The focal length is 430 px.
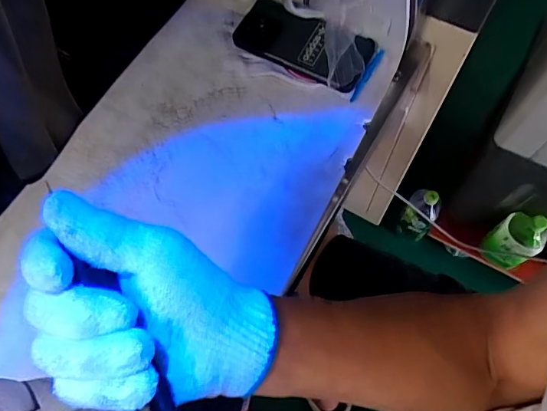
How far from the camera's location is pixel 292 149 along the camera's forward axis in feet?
1.603

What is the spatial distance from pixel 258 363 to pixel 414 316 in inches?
5.53

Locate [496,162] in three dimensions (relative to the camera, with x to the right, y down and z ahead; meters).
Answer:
(0.439, -0.086, 0.834)

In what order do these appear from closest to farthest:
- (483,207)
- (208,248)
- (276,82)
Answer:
(208,248) → (276,82) → (483,207)

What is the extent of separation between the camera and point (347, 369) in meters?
0.297

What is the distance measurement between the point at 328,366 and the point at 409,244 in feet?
3.083

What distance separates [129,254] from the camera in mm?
235

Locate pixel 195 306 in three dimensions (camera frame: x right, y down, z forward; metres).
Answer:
(-0.042, 0.055, 0.241)

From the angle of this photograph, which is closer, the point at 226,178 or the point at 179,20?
the point at 226,178

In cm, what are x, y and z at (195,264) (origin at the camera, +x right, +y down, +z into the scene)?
(-4.4, 3.3, 24.9)

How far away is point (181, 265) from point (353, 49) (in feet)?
1.199

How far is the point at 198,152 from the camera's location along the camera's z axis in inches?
19.43

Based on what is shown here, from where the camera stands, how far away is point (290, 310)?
0.298 m

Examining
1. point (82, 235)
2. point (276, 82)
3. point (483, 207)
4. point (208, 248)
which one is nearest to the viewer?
point (82, 235)

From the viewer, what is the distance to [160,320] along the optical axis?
23.8 centimetres

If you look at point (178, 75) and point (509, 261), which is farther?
point (509, 261)

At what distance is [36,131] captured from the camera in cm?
45.5

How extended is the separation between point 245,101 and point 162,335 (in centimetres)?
33.5

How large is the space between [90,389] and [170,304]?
0.054 meters

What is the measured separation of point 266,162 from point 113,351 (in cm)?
30.1

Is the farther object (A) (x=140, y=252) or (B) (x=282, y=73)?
(B) (x=282, y=73)

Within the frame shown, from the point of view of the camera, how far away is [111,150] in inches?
19.81

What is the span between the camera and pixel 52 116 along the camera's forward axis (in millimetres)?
464
